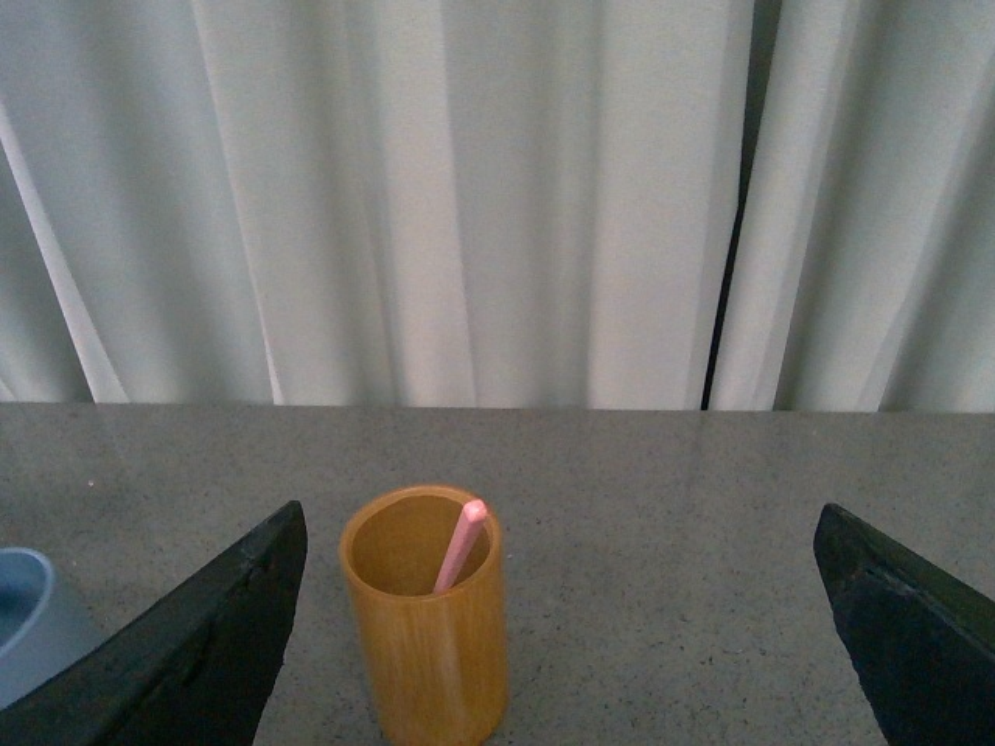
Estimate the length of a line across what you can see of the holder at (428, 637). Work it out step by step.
Real span ≈ 7.1 cm
Edge pixels: (356, 619), (503, 613)
Span in the image = √((503 - 356)² + (619 - 613)²) = 147 px
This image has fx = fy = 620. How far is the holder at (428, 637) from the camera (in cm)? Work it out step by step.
Depth = focal length · real span / span in the image = 620 · 7.1 / 147 = 29.9 cm
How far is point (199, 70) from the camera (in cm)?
50.2
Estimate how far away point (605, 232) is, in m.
0.544
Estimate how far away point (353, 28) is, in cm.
48.5
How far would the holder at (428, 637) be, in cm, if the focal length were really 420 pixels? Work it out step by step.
Depth = focal length · real span / span in the image = 420 · 7.1 / 147 = 20.3 cm
